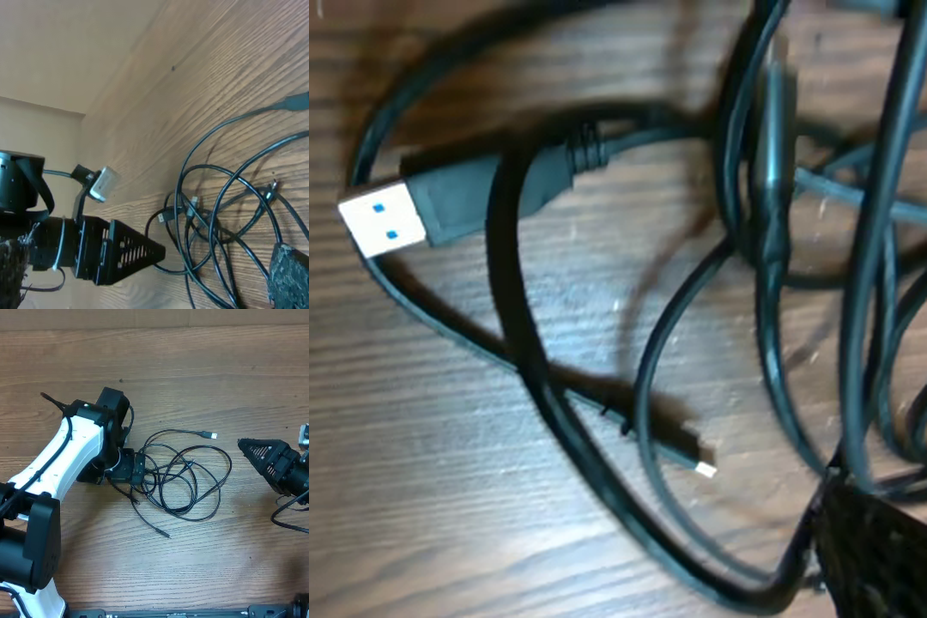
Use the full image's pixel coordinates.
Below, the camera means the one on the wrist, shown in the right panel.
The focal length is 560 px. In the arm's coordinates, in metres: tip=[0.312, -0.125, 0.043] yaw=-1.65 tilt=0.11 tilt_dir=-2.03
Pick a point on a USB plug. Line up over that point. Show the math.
USB plug: pixel (414, 210)
Going straight down, the gripper lands at: (527, 342)
Error right in the image ~ -0.022 m
Error up in the image ~ 0.043 m
Image right, in the arm's axes = (cos(yaw), sin(yaw)) = (cos(-1.65), sin(-1.65)) = (-0.079, -0.997)
Image up, in the arm's axes = (-sin(yaw), cos(yaw)) = (0.997, -0.079)
Move = error right * image right + error up * image up = -0.022 * (-0.079, -0.997) + 0.043 * (0.997, -0.079) = (0.045, 0.019) m
Goal = tip + move = (0.312, -0.125) + (0.045, 0.019) = (0.357, -0.106) m
Length of the move = sqrt(0.045**2 + 0.019**2) = 0.049 m
Already lined up (within 0.02 m)? 0.049 >= 0.02, so no
